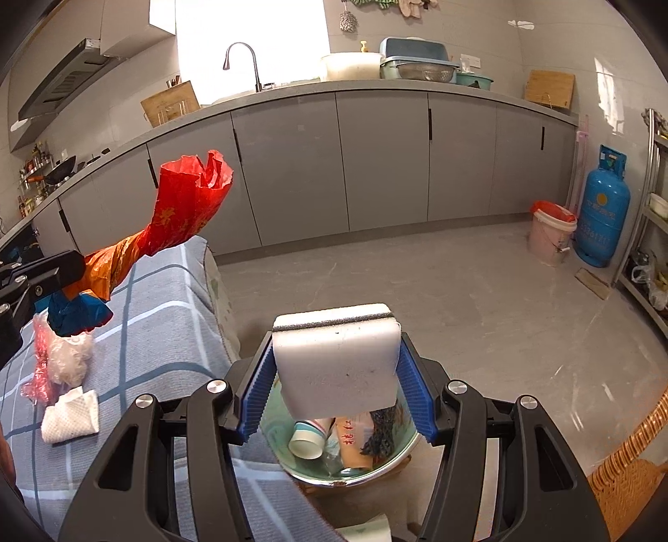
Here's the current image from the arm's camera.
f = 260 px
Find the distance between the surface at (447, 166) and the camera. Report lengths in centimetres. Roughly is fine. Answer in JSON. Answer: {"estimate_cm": 107}
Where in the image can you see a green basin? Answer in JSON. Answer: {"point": [401, 450]}
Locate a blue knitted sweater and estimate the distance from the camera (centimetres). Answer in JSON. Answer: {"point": null, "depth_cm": null}
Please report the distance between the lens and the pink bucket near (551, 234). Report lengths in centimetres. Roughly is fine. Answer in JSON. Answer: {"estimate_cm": 88}
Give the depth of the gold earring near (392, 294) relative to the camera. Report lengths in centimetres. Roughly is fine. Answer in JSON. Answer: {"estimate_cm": null}
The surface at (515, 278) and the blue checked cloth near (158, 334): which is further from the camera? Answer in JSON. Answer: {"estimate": "surface at (515, 278)"}
